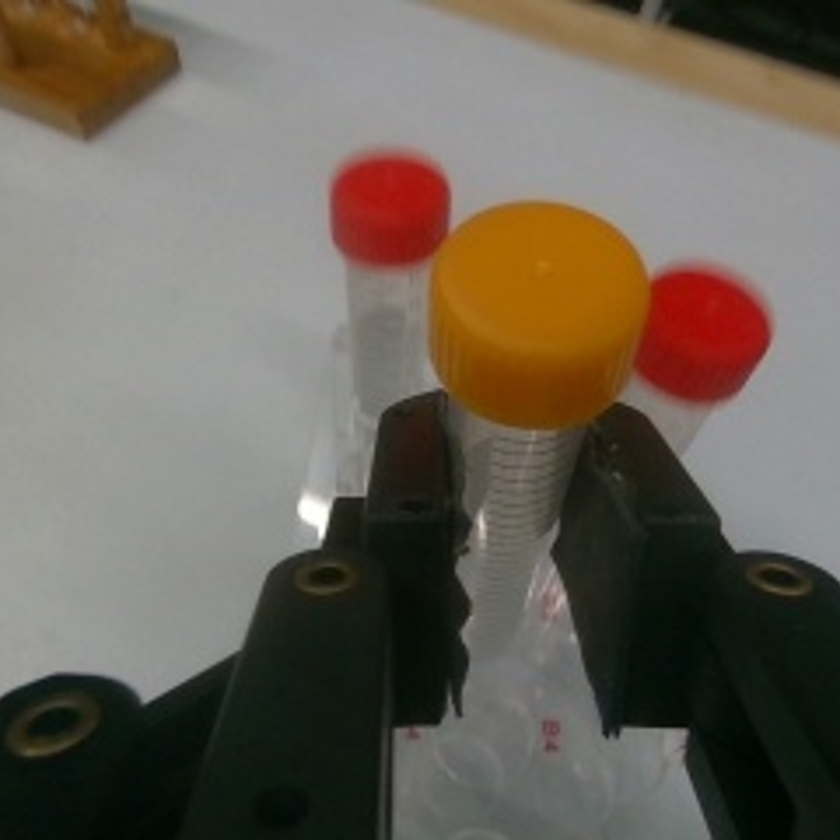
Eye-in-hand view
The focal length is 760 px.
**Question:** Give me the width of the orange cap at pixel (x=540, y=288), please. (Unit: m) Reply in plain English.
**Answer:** Probably around 0.016 meters.

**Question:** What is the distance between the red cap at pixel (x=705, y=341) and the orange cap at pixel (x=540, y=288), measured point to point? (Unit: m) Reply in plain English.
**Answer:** roughly 0.064 meters

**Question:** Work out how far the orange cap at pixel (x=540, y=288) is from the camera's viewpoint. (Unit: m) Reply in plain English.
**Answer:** I'd estimate 0.057 meters.

